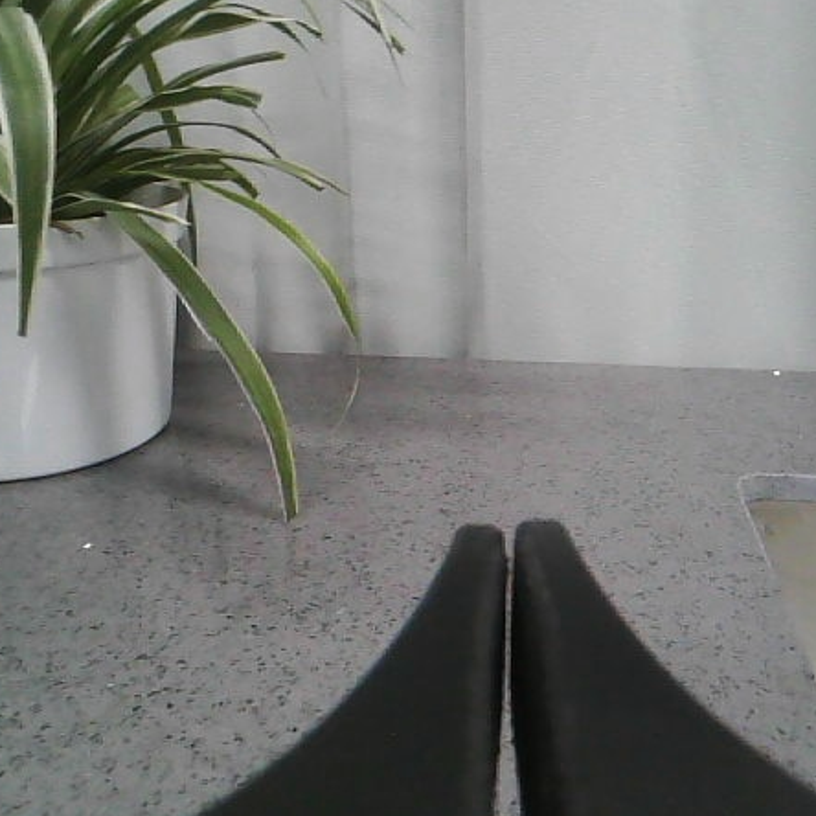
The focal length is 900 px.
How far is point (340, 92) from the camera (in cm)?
61.9
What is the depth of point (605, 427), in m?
0.546
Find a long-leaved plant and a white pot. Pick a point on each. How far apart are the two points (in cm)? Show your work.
Long-leaved plant: pixel (109, 83), depth ≈ 48.1 cm
White pot: pixel (45, 350), depth ≈ 45.7 cm
Gap across the image ≈ 14.3 cm
Depth gap = 48.1 − 45.7 = 2.4 cm
Total distance = √(gap across the image² + depth gap²) = √(14.3² + 2.4²) = 14.5 cm
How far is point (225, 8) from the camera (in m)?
0.530
